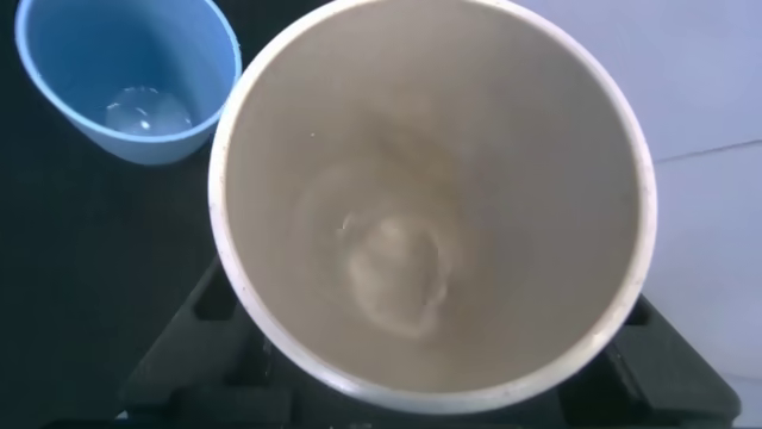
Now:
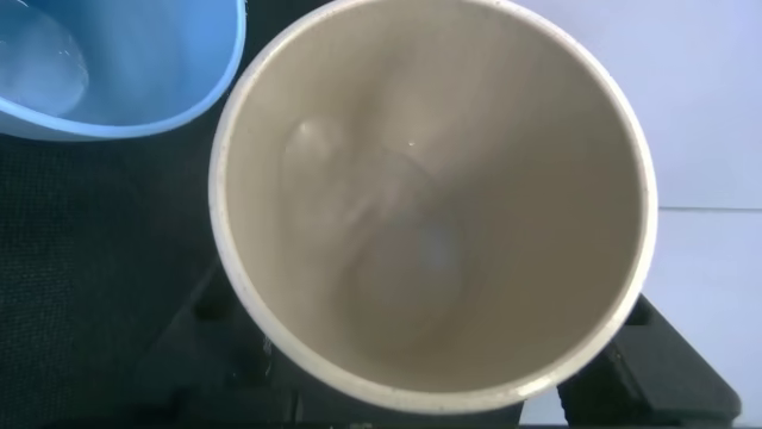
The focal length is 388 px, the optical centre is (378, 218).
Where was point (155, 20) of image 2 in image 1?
[209, 75]
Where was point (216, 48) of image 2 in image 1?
[230, 79]
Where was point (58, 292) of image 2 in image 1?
[185, 268]
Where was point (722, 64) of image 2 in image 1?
out of view
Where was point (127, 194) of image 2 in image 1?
hidden
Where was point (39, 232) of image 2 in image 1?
[171, 229]
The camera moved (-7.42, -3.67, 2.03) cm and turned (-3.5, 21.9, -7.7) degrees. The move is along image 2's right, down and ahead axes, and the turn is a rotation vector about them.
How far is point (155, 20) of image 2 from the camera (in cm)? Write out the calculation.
In image 1: (209, 75)
Lens distortion: small
With the camera's turn undone = (209, 75) rotated by (3.5, -21.9, 7.7) degrees = (8, -41)
Shift in x = 8 − 155 = -147 px
Pixels from centre = 8 − 378 = -370 px
Depth = (focal length × move right − pixels from centre × move ahead) ÷ shift = (388 × (-7.42) − (-370) × 2.03) ÷ (-147) = (-2878.96 − (-751.1)) ÷ (-147) = -2127.86 ÷ (-147) = 14.5 cm
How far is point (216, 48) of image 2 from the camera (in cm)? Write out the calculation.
In image 1: (230, 79)
Lens distortion: small
With the camera's turn undone = (230, 79) rotated by (3.5, -21.9, 7.7) degrees = (42, -26)
Shift in x = 42 − 216 = -174 px
Pixels from centre = 42 − 378 = -336 px
Depth = (focal length × move right − pixels from centre × move ahead) ÷ shift = (388 × (-7.42) − (-336) × 2.03) ÷ (-174) = (-2878.96 − (-682.08)) ÷ (-174) = -2196.88 ÷ (-174) = 12.6 cm
